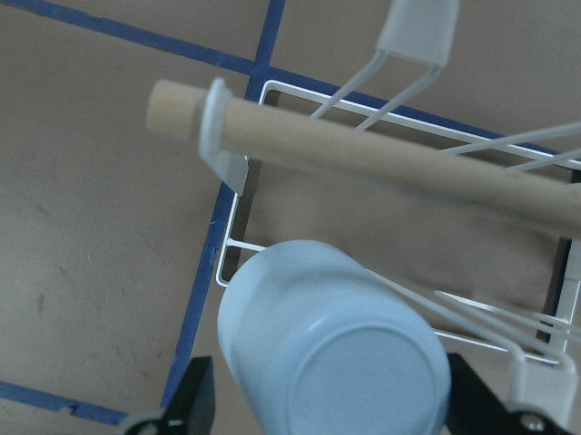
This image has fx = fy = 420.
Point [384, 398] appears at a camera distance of 4.6 in.
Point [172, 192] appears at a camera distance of 10.6 in.
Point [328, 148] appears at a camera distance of 3.9 in.
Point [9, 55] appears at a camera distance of 10.4 in.
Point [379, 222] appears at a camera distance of 10.9 in.
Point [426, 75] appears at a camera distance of 9.9 in.
